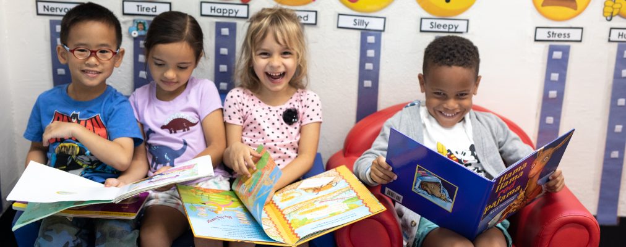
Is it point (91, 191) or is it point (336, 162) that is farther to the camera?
point (336, 162)

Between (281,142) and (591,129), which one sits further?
(591,129)

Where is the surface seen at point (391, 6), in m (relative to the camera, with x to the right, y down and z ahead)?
(0.34, -0.51, 2.29)

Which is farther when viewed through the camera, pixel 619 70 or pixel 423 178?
pixel 619 70

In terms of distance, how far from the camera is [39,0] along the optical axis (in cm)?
225

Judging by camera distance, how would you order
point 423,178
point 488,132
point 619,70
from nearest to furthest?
1. point 423,178
2. point 488,132
3. point 619,70

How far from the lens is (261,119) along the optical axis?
6.88 ft

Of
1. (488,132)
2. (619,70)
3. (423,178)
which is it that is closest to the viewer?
(423,178)

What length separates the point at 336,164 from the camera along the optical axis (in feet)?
7.23

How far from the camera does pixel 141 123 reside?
2.09 meters

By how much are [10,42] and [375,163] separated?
5.55ft

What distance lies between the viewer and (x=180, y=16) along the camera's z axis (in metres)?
2.02

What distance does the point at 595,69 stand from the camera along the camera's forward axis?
2.40 metres

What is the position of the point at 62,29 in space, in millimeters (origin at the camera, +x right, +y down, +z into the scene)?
(-922, -347, 1943)

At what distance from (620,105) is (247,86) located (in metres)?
1.71

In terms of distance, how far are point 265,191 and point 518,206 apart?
0.84m

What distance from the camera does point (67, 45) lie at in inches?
75.4

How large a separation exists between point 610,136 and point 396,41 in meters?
1.12

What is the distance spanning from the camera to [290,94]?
217cm

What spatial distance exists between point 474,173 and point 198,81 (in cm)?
119

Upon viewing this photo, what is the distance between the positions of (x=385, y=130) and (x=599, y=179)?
1.25m

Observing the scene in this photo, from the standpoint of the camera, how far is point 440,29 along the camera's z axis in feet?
7.60

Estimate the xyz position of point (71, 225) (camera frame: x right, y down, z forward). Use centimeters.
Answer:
(-79, 34, 174)
